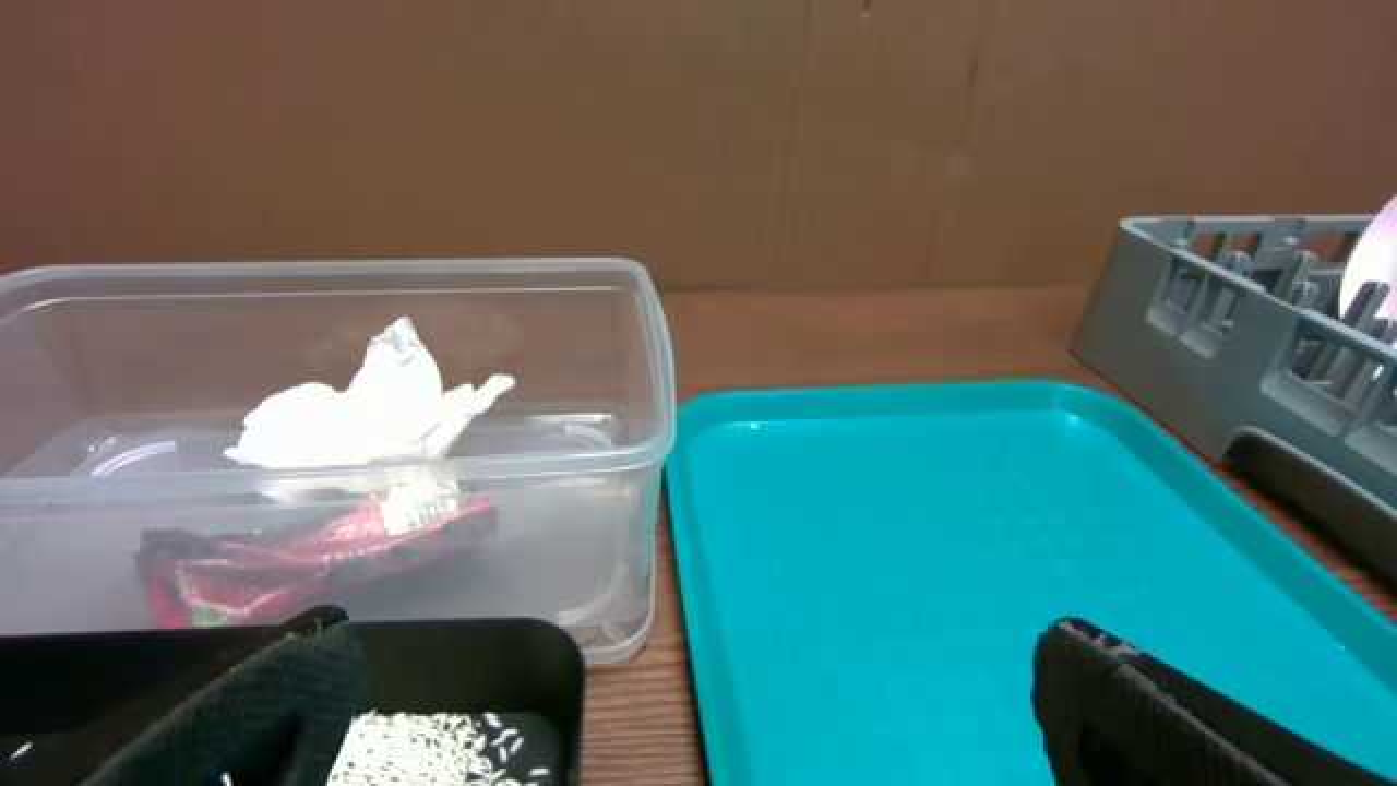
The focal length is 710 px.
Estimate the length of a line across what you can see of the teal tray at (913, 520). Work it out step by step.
Actual size ≈ 30.5 cm
Edge pixels: (683, 589), (1332, 577)
Apparent size = √((1332 − 683)² + (589 − 577)²) = 649 px
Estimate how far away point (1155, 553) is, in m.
0.360
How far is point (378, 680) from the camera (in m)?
0.255
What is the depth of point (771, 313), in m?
0.596
